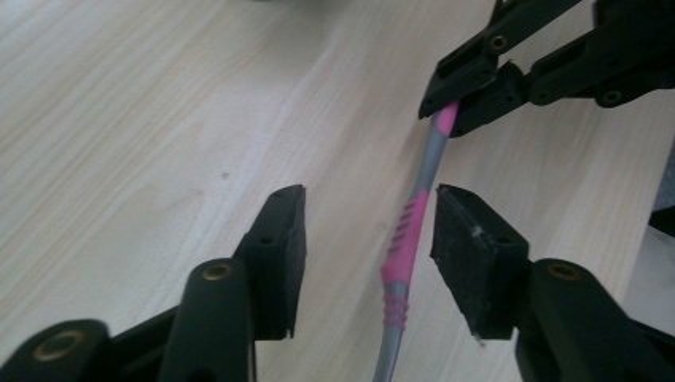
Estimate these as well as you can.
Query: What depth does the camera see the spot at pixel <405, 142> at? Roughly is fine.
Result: approximately 8 inches
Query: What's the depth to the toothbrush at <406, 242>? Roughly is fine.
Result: approximately 4 inches
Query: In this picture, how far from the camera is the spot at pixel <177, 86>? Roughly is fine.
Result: approximately 7 inches
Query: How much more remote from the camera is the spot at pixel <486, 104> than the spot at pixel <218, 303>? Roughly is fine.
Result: approximately 3 inches
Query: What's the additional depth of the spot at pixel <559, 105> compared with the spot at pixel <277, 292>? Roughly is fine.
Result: approximately 6 inches
